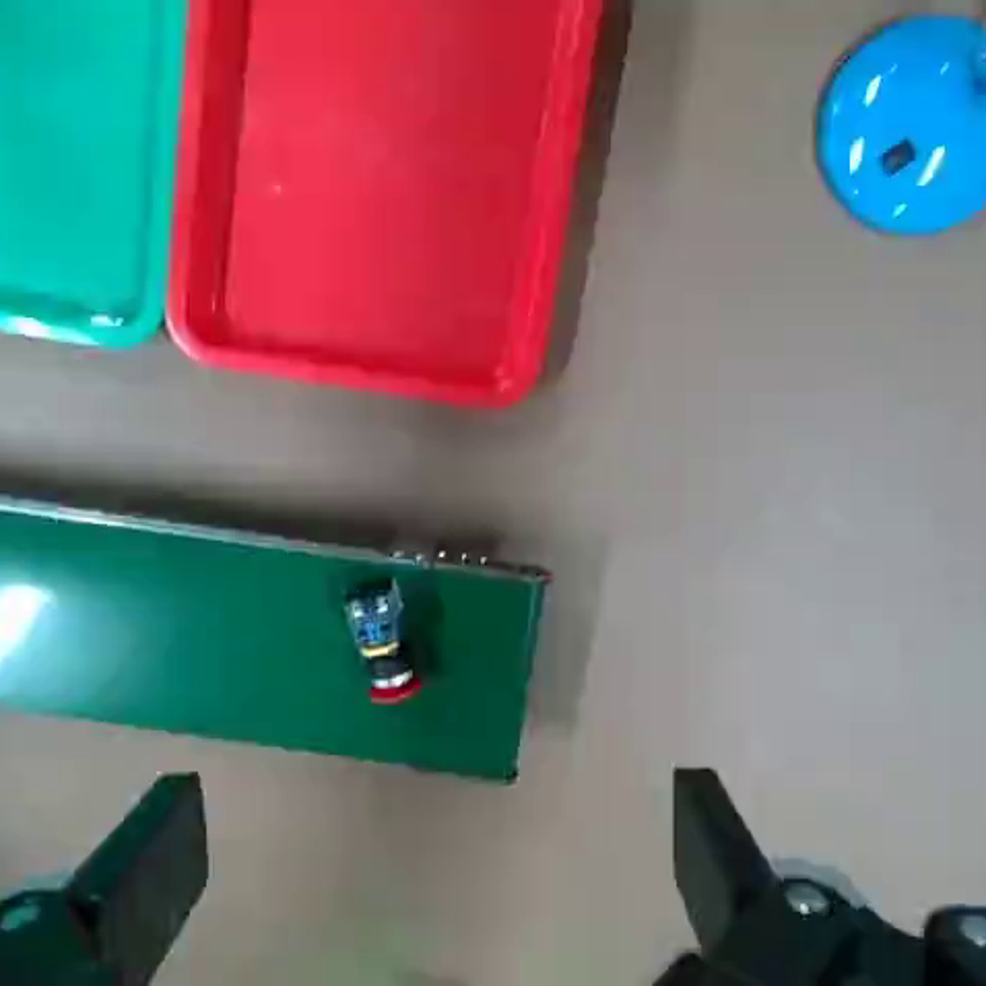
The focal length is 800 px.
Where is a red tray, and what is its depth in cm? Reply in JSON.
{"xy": [378, 145], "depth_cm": 55.3}
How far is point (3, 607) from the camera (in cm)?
55.5
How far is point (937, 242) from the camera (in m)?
0.566
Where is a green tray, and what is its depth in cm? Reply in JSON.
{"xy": [141, 623], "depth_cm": 55.6}
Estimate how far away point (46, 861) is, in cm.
67.4
